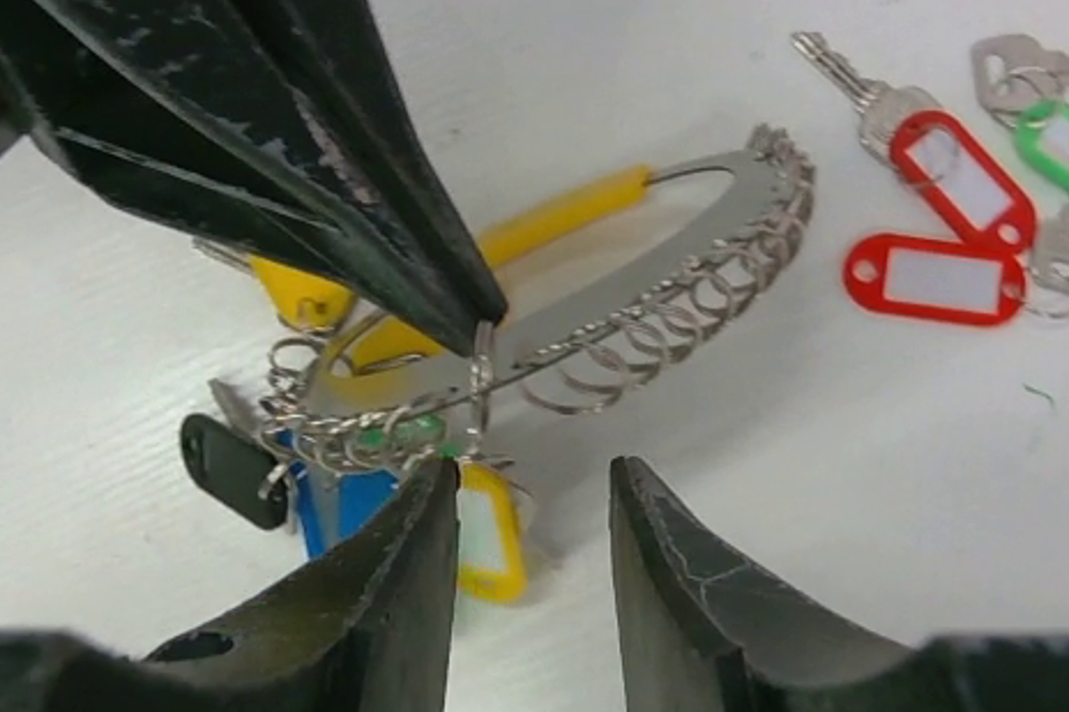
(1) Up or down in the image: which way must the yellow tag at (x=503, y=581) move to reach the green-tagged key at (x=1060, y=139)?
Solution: up
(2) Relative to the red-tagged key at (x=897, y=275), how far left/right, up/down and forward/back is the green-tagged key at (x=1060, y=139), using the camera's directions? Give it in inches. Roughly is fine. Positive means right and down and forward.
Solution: [2, -2, 0]
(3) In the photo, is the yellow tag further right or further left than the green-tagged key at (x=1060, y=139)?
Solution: left
